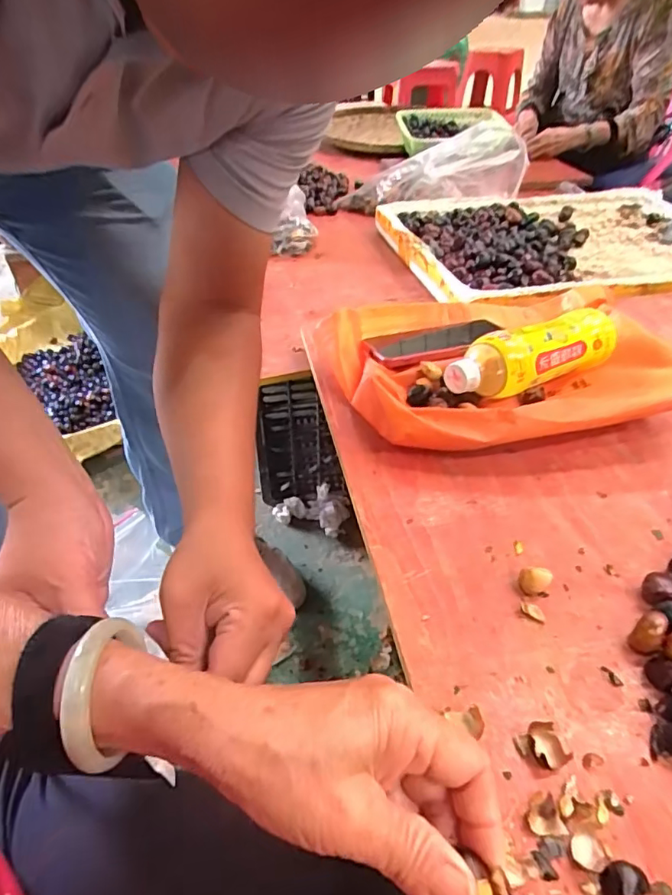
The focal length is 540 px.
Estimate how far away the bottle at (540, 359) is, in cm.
54.3
